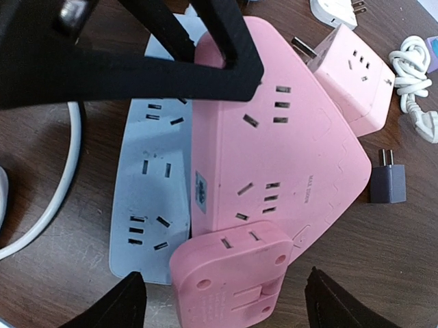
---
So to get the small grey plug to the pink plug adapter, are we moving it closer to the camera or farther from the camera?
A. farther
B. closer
B.
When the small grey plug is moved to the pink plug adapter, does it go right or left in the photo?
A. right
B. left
B.
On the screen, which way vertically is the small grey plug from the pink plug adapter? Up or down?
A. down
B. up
B.
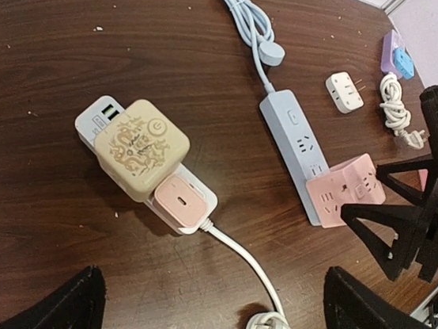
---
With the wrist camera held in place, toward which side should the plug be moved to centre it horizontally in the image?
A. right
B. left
B.
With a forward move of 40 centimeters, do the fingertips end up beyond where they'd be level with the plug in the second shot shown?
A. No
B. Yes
B.
